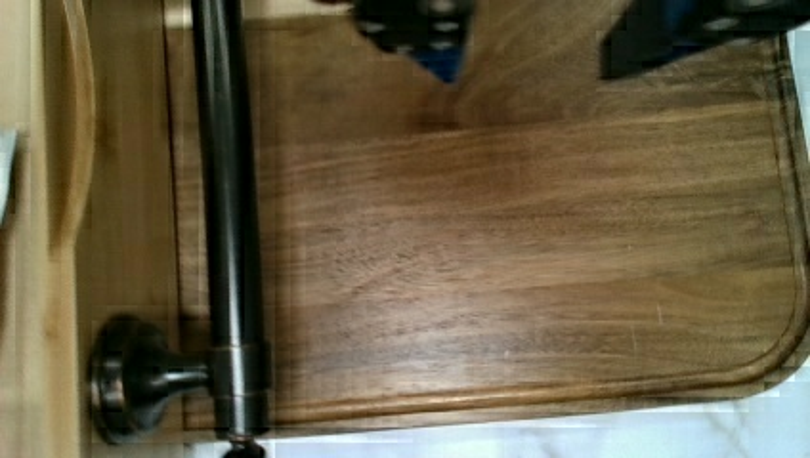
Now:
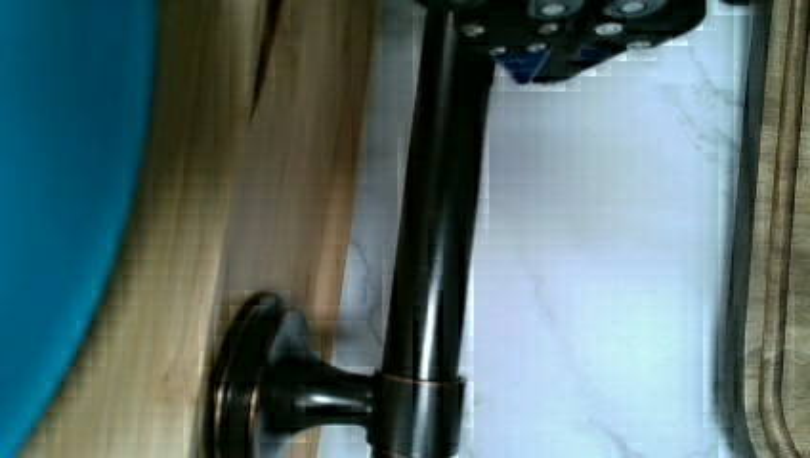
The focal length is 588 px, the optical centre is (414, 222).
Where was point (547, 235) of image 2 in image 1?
out of view
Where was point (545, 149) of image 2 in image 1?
out of view
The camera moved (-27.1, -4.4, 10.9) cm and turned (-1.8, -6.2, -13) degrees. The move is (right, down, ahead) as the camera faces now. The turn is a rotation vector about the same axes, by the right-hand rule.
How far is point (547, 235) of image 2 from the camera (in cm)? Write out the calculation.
Same point in image 1: out of view, so can't triangulate
Depth ≈ 23.7 cm
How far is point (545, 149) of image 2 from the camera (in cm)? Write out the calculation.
Same point in image 1: out of view, so can't triangulate
Depth ≈ 24.0 cm
